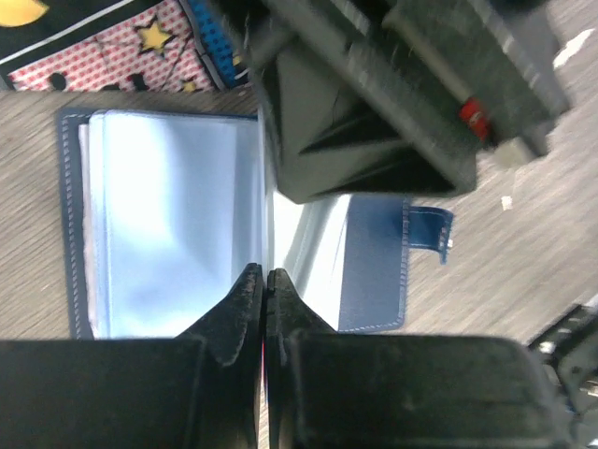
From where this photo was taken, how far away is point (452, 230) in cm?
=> 23.4 cm
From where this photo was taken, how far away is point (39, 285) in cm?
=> 16.6 cm
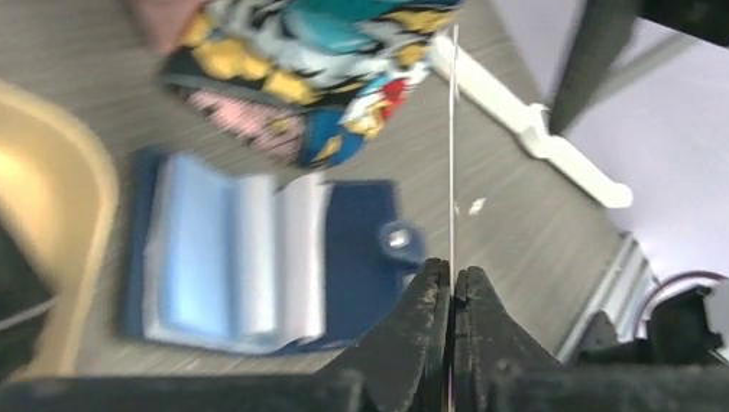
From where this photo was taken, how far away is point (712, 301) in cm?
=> 47.0 cm
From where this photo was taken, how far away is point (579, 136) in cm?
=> 79.3 cm
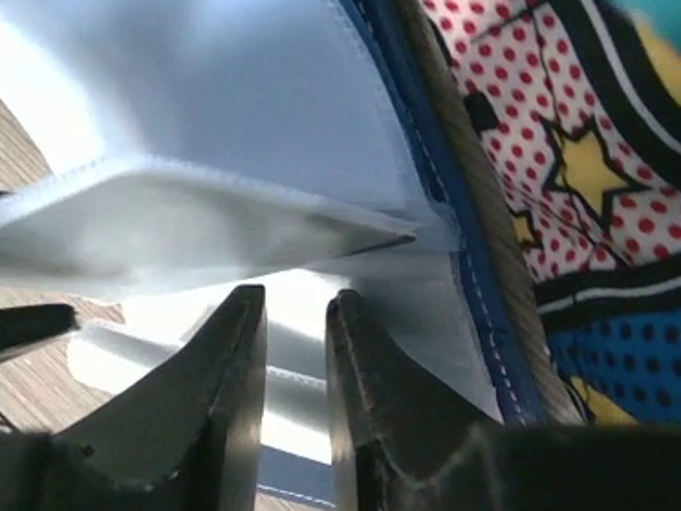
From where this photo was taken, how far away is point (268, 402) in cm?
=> 16.0 cm
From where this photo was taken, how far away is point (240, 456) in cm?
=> 10.6 cm
